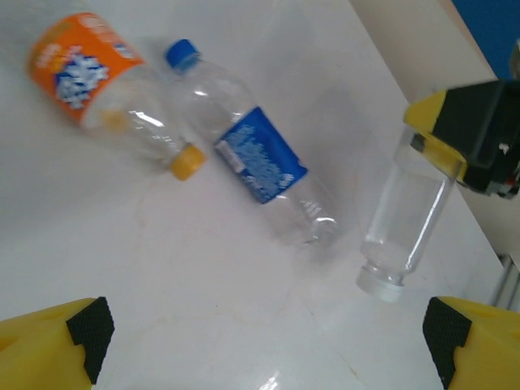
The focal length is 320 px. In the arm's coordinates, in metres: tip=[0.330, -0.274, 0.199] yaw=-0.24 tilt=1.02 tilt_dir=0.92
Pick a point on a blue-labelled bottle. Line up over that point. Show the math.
Blue-labelled bottle: pixel (262, 153)
Spot straight below the gripper: (131, 334)
Gap right in the image ≈ 0.078 m
Gap up in the image ≈ 0.149 m
Image right, in the arm's axes = (cos(yaw), sin(yaw)) = (cos(-0.24), sin(-0.24)) = (0.971, -0.238)
Image up, in the arm's axes = (-sin(yaw), cos(yaw)) = (0.238, 0.971)
Move = gap right × image right + gap up × image up = 0.078 × (0.971, -0.238) + 0.149 × (0.238, 0.971) = (0.111, 0.126) m
Target = tip + move = (0.330, -0.274) + (0.111, 0.126) = (0.441, -0.148) m
Distance to move = √(0.111² + 0.126²) = 0.168 m
Already lined up (within 0.02 m)? 0.168 ≥ 0.02, so no
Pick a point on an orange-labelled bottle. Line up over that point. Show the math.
Orange-labelled bottle: pixel (89, 72)
Spot straight below the gripper: (131, 334)
Gap right in the image ≈ -0.068 m
Gap up in the image ≈ 0.158 m
Image right, in the arm's axes = (cos(yaw), sin(yaw)) = (cos(-0.24), sin(-0.24)) = (0.971, -0.238)
Image up, in the arm's axes = (-sin(yaw), cos(yaw)) = (0.238, 0.971)
Move = gap right × image right + gap up × image up = -0.068 × (0.971, -0.238) + 0.158 × (0.238, 0.971) = (-0.028, 0.170) m
Target = tip + move = (0.330, -0.274) + (-0.028, 0.170) = (0.302, -0.104) m
Distance to move = √((-0.028)² + 0.170²) = 0.172 m
Already lined up (within 0.02 m)? 0.172 ≥ 0.02, so no
